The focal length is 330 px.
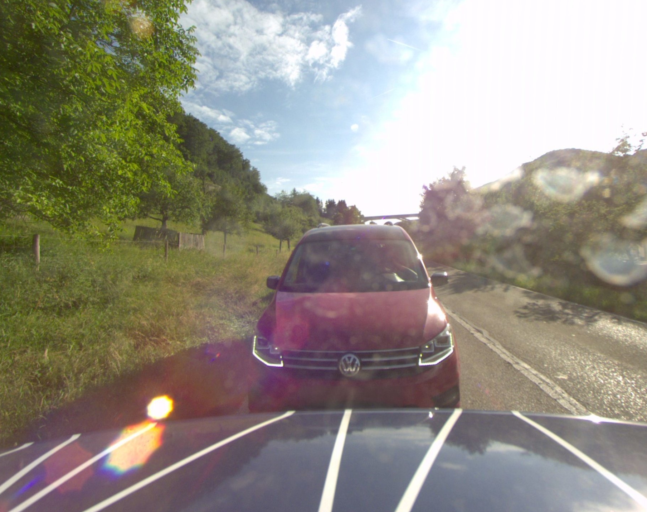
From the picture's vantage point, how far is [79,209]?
7688 mm

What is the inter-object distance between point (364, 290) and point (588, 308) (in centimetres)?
603

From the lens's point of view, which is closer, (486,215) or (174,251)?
(174,251)

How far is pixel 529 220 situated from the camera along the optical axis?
14557mm

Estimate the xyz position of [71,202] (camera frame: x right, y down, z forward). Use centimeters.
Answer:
(-541, -117, 753)

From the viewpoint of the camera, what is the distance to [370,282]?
4.32 meters

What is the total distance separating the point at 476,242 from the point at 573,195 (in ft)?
26.9

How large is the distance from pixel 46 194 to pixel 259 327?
7315 mm

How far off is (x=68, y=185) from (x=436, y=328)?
9.15 meters

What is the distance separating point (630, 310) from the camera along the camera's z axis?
6204mm

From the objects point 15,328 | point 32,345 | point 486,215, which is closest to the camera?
point 32,345

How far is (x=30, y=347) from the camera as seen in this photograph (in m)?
4.50

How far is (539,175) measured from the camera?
2067 centimetres

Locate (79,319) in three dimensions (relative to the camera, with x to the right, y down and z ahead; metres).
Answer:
(-3.97, 1.04, 5.76)

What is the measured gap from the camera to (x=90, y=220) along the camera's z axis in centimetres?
777

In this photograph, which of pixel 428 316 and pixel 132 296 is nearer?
pixel 428 316

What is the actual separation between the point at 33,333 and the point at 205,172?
32.5 m

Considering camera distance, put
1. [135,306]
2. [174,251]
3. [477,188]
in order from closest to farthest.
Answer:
[135,306], [174,251], [477,188]

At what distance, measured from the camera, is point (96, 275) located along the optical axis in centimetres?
751

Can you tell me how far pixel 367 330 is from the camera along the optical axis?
260 cm

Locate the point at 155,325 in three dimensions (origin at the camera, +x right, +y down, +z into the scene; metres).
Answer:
(-2.88, 1.20, 5.97)

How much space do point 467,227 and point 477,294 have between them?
15.4m

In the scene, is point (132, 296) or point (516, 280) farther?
point (516, 280)
